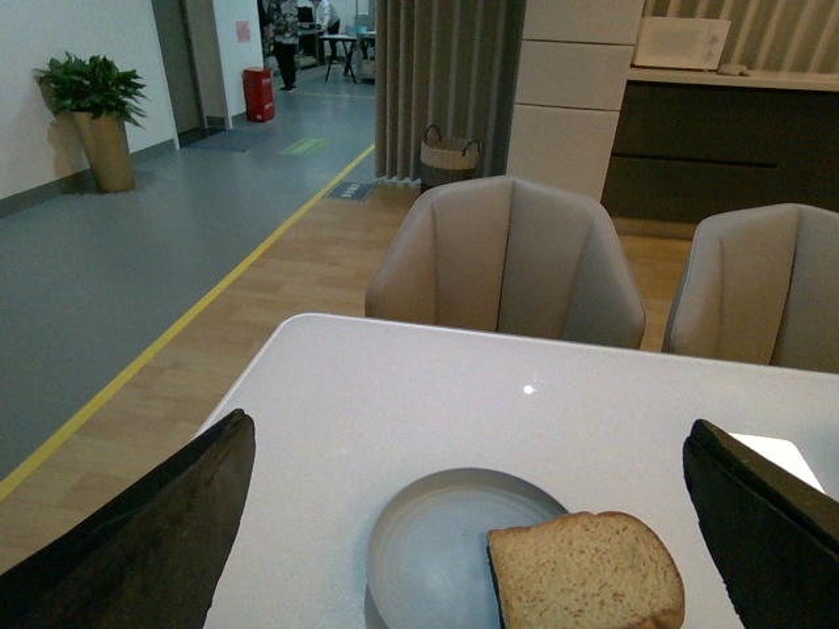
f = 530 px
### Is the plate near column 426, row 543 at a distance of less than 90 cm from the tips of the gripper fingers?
Yes

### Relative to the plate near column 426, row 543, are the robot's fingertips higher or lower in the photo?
Higher

